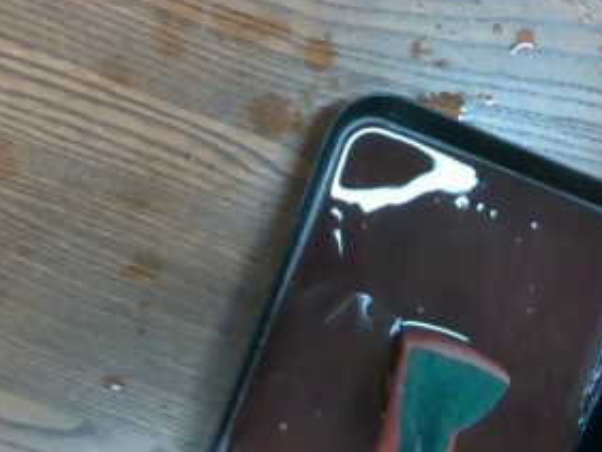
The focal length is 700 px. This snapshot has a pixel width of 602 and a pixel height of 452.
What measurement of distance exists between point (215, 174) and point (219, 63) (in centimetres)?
5.3

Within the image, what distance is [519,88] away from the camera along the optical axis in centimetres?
33.9

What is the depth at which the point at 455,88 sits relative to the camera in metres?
0.338

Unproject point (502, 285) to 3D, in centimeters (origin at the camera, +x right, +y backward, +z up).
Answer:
(10.1, -34.1, -3.0)

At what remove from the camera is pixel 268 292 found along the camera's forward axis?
13.49 inches

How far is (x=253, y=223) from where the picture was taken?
1.119 feet

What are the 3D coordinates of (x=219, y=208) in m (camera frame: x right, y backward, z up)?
(-0.039, -0.340, 0.008)

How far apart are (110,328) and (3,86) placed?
12.4 cm

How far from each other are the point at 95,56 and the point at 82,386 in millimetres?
159

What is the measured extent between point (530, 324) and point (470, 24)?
0.494 feet

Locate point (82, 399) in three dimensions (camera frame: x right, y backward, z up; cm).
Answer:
(-10.7, -34.6, -8.6)

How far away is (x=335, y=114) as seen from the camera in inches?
13.32

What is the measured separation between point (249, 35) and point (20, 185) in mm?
130

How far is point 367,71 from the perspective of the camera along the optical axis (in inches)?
13.28

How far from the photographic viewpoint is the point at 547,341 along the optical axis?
1.128 ft

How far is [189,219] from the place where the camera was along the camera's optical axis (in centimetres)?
34.1

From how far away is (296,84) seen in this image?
0.337 meters
